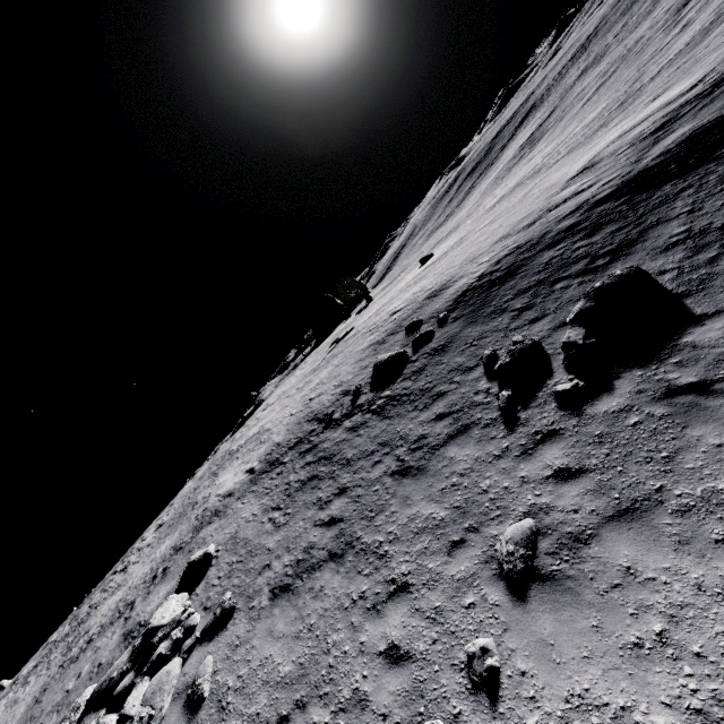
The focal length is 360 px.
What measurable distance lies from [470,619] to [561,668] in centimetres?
140

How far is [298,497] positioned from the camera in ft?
40.1

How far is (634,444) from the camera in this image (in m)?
6.07

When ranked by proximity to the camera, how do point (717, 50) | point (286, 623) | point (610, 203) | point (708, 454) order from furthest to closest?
point (717, 50) > point (610, 203) > point (286, 623) > point (708, 454)

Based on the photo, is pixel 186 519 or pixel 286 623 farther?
pixel 186 519

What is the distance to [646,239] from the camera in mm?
10133

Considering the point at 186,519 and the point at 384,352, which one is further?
the point at 186,519

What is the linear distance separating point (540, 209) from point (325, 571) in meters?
18.7

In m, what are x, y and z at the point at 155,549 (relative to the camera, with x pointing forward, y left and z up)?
(21.33, 12.16, -11.03)

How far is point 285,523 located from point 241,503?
4741mm

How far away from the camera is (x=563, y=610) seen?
16.0 ft

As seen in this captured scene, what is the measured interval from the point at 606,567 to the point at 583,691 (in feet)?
4.95

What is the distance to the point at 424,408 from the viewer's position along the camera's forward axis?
11.3 m

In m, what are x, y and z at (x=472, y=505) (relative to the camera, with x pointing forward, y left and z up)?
(7.27, -2.21, -2.87)

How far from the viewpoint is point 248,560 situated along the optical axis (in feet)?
36.0

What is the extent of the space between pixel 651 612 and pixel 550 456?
291 centimetres

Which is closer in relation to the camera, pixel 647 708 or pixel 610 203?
pixel 647 708

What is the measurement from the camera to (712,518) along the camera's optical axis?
4.65m

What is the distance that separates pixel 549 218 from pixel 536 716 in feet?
56.7

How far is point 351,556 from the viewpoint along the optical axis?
8352 mm

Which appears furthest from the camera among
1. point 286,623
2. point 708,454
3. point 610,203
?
point 610,203

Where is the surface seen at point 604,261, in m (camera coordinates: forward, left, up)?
(10.76, -7.21, 2.98)

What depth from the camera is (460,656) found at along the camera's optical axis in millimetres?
5246
